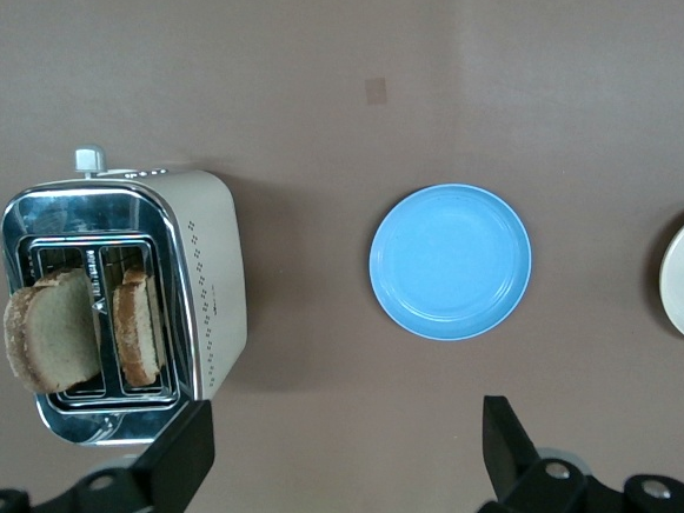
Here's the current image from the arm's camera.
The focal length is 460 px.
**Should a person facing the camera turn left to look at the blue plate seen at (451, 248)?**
yes

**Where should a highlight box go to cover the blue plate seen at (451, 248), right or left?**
right

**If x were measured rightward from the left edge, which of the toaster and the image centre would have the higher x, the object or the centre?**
the centre

